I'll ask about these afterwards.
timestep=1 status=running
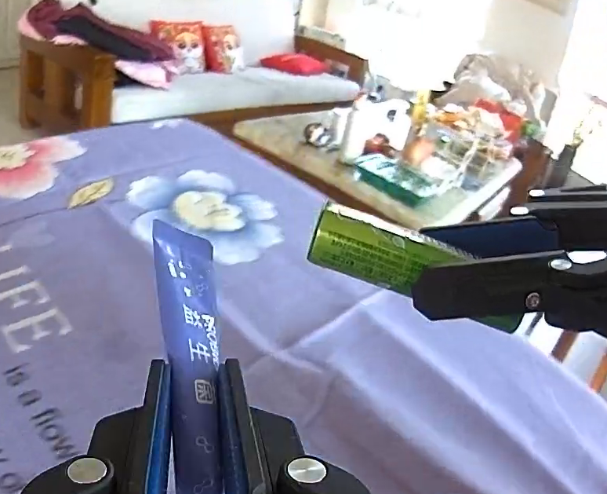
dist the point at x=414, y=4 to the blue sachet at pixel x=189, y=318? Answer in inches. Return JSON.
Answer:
{"result_in": 160.2}
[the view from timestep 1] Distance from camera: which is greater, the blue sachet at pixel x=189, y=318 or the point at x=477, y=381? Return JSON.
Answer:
{"result": "point at x=477, y=381"}
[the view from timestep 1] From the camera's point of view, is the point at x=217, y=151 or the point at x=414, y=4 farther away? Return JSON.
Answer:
{"result": "point at x=414, y=4"}
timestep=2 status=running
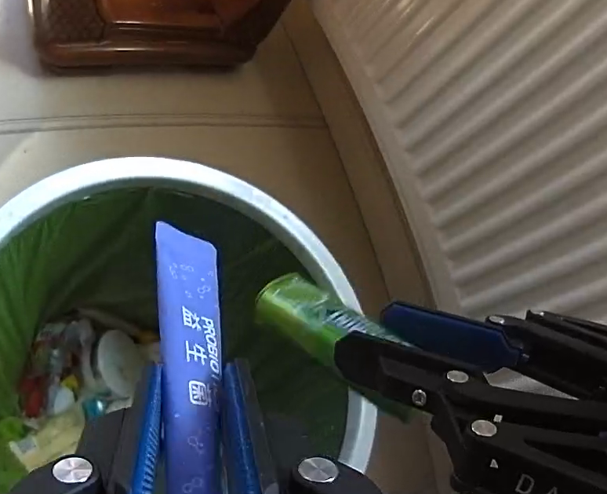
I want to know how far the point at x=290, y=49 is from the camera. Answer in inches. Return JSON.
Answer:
{"result_in": 31.3}
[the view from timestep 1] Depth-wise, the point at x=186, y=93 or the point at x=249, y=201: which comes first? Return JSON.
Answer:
{"result": "point at x=249, y=201"}
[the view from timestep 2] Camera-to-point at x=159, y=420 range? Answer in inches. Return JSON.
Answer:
{"result_in": 3.9}
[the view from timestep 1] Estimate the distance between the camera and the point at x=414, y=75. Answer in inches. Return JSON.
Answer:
{"result_in": 146.5}
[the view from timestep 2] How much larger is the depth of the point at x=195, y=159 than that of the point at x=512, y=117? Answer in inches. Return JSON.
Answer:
{"result_in": 5.7}
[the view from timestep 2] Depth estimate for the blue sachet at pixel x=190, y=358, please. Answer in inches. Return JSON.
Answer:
{"result_in": 4.4}
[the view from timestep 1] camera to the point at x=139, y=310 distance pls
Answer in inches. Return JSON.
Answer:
{"result_in": 10.9}
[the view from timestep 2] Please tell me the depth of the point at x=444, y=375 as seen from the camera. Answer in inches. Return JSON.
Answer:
{"result_in": 5.6}
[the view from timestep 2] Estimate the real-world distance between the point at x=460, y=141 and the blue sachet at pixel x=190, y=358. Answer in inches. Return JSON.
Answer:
{"result_in": 18.8}
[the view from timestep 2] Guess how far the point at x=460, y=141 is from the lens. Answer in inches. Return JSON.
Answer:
{"result_in": 20.5}
